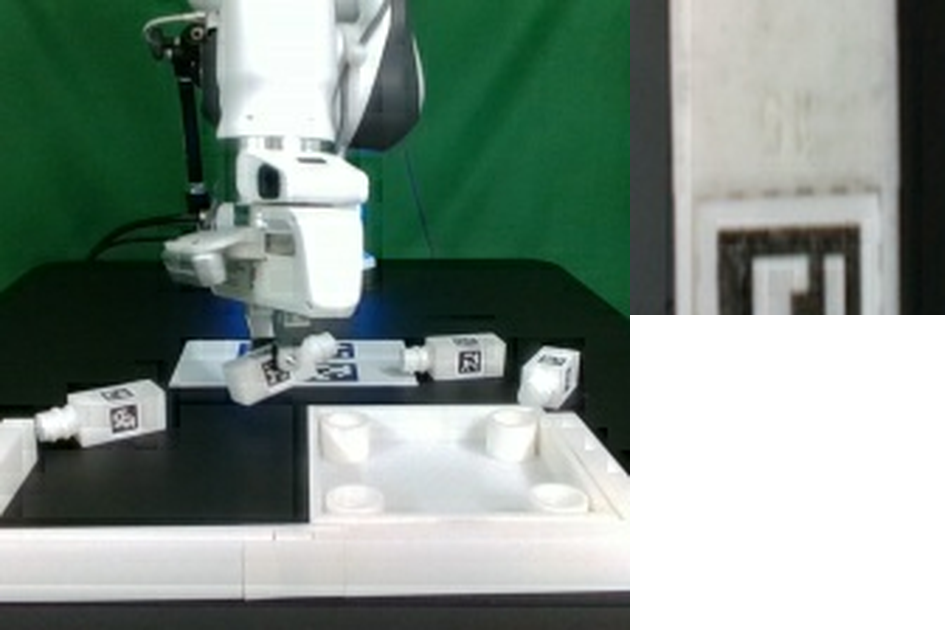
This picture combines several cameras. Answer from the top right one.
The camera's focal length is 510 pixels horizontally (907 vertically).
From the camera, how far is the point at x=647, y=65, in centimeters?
11.6 cm
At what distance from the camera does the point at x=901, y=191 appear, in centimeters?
11.7 cm
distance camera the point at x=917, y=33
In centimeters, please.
11.1 cm
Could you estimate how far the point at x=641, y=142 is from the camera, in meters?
0.119 m
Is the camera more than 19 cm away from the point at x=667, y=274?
No
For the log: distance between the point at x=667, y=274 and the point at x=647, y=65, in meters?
0.030 m
